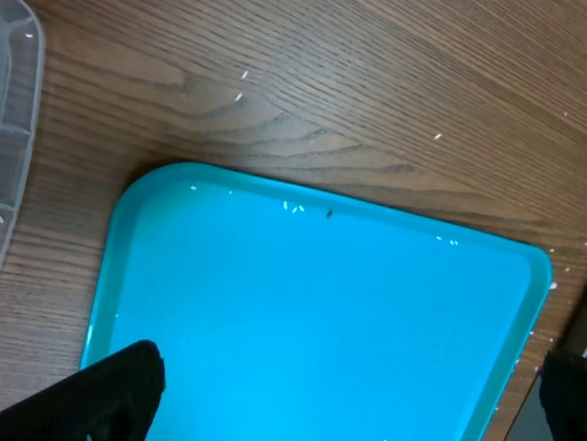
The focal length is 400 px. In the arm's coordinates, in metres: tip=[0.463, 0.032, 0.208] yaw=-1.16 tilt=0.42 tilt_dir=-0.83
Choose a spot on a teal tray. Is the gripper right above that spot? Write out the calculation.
Teal tray: at (336, 311)
Where the gripper would land: (237, 183)
Offset right in the picture ≈ 0.074 m
Offset up in the picture ≈ -0.120 m
Picture right, in the arm's axes = (cos(yaw), sin(yaw)) = (cos(-1.16), sin(-1.16)) = (0.399, -0.917)
Picture up, in the arm's axes = (-sin(yaw), cos(yaw)) = (0.917, 0.399)
Move = offset right · picture right + offset up · picture up = 0.074 · (0.399, -0.917) + (-0.120) · (0.917, 0.399) = (-0.081, -0.116) m
New position = tip + move = (0.463, 0.032) + (-0.081, -0.116) = (0.382, -0.084) m
Length of the move = √((-0.081)² + (-0.116)²) = 0.141 m
Lined up (within 0.02 m)? 0.141 ≥ 0.02, so no
